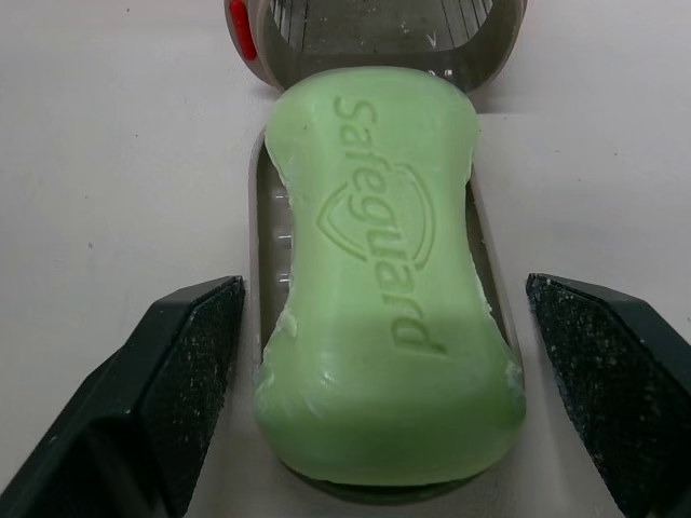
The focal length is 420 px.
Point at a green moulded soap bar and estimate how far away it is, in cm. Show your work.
Pixel: (389, 271)
Endpoints: (389, 68), (389, 486)
Size in pixels = 486 - 68 = 418 px
True size ≈ 8.7 cm
Distance from the camera = focal length · true size / size in pixels = 420 · 8.7 / 418 = 8.7 cm
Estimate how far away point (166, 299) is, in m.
0.08
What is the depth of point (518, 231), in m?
0.12
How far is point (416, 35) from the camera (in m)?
0.14
